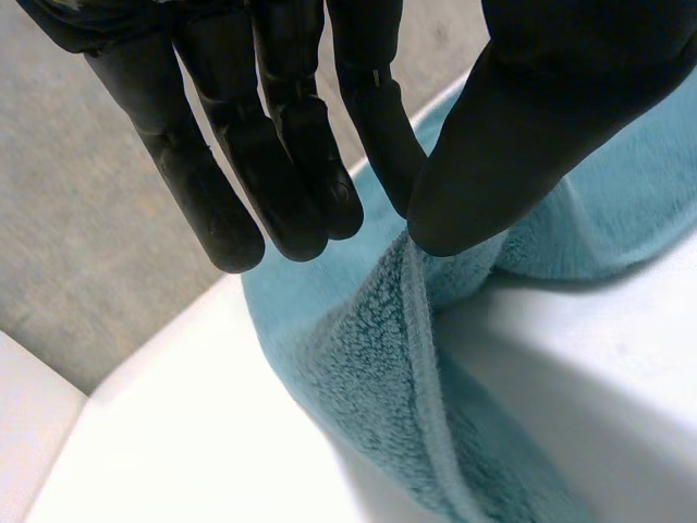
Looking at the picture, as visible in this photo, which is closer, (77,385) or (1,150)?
(1,150)

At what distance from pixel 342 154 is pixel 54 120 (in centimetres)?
39.4

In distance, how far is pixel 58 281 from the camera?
0.594m

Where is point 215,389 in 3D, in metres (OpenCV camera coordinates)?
(-0.113, 0.105, 0.359)

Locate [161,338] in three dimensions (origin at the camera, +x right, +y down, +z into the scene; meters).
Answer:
(-0.266, 0.104, 0.603)

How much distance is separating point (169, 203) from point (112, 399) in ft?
0.897

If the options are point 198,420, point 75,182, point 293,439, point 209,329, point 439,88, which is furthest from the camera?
point 439,88

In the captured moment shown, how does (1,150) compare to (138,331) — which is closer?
(1,150)

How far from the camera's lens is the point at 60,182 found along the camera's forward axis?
1.867ft

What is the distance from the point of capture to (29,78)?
0.535 m

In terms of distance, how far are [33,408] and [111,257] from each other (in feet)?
0.693

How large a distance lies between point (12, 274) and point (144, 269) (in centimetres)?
16.4

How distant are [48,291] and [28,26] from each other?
0.339 metres

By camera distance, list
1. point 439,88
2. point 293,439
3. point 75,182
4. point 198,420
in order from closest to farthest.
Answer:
point 293,439, point 198,420, point 75,182, point 439,88

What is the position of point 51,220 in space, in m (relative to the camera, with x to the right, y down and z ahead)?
(-0.404, -0.060, 0.576)

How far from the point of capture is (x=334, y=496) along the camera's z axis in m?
0.204

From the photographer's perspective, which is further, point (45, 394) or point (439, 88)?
point (439, 88)

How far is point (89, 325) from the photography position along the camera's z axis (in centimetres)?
61.9

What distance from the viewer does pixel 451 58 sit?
70.0 centimetres

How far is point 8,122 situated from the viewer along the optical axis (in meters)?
0.538

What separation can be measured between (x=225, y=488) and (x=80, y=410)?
43.9 centimetres

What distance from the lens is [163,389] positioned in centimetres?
43.5

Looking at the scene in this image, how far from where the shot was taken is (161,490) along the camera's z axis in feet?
0.946
